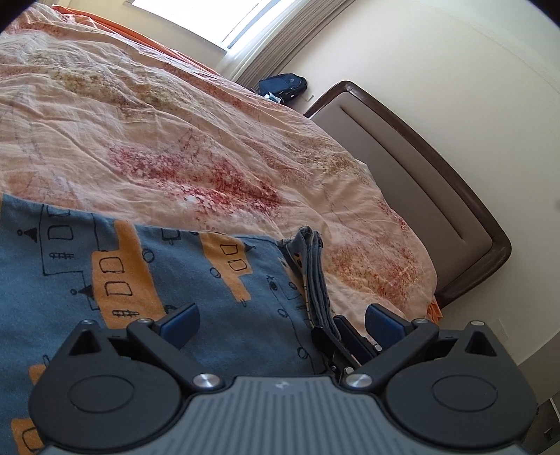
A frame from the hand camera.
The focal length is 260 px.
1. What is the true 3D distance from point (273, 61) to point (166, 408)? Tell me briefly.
I get 297.5 centimetres.
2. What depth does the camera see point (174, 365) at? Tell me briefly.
6.4 centimetres from the camera.
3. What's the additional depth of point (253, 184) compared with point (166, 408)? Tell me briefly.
It's 31.2 centimetres deeper.
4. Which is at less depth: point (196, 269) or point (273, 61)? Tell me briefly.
Point (196, 269).
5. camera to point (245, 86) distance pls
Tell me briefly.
Roughly 237.8 centimetres.
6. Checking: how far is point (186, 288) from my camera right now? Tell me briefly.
16.0 centimetres.
